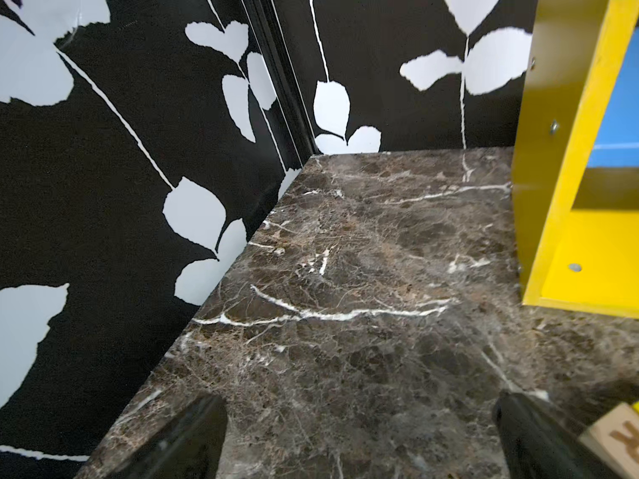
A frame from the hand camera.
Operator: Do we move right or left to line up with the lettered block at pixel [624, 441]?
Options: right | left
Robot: right
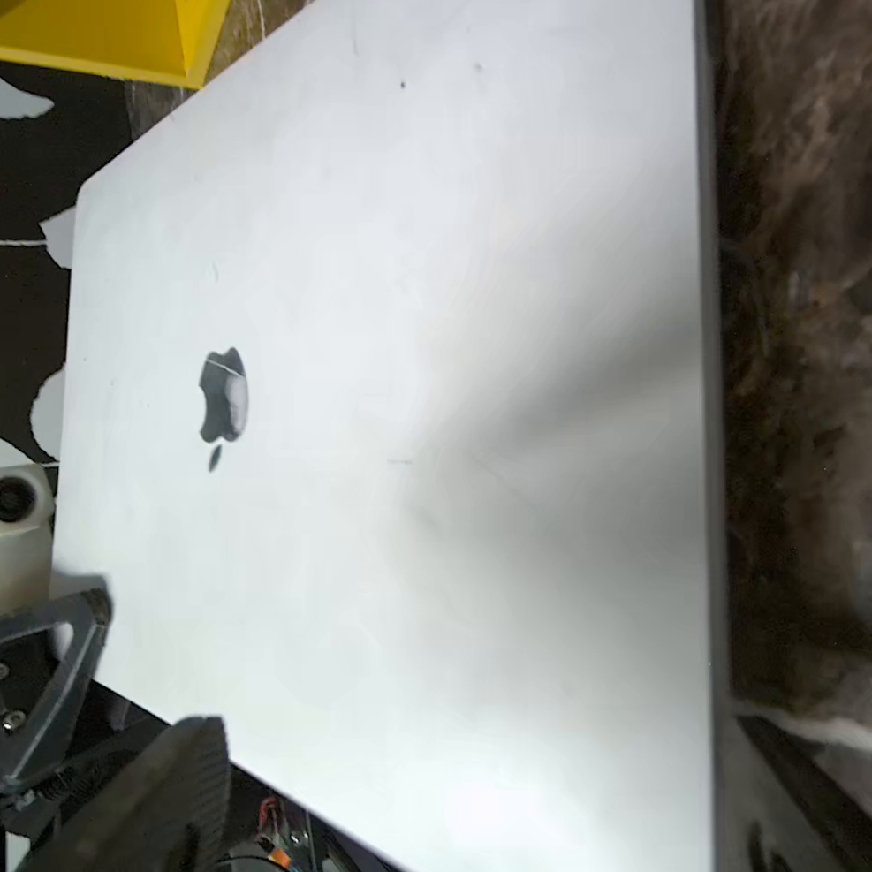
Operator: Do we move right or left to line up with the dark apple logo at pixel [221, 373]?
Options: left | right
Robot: left
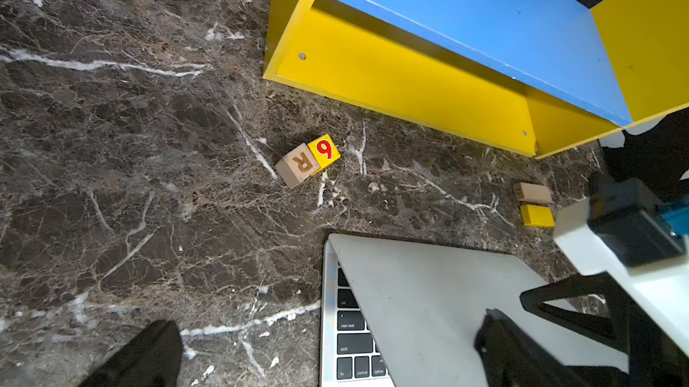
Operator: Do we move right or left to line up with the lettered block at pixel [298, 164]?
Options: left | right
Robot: left
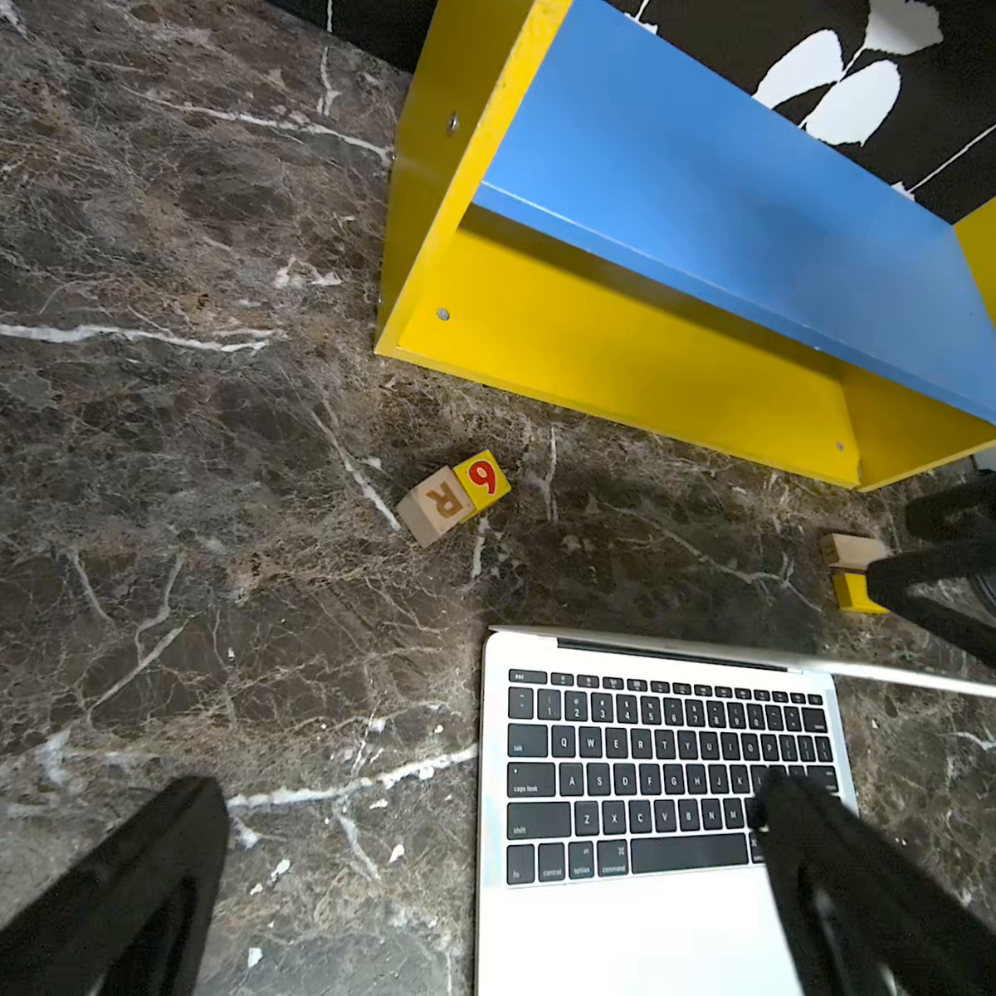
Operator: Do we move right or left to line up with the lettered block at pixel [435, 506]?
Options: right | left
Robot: left
